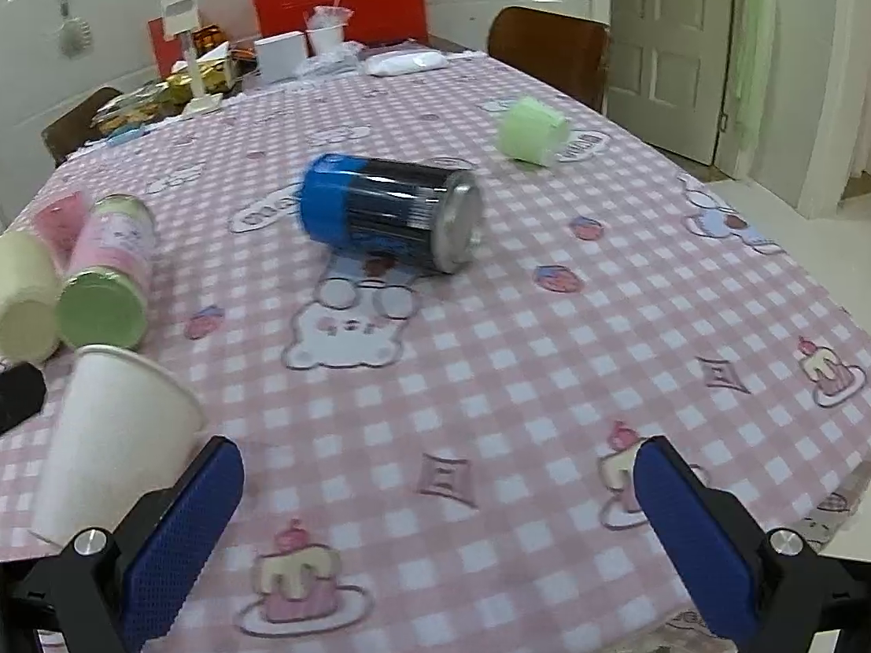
If a point cloud filter discards everything nearer than a cutoff distance, which of the white paper cup @ [126, 429] or the pink cup @ [60, 219] could survive while the other is cut?
the pink cup

Would a line sliding down from the top of the photo reach the white paper cup @ [126, 429] before the pink cup @ [60, 219]?
no

Which wording, farther from or closer to, turns 'the white paper cup @ [126, 429] is ___ the lens than the pink cup @ [60, 219]' into a correct statement?
closer to

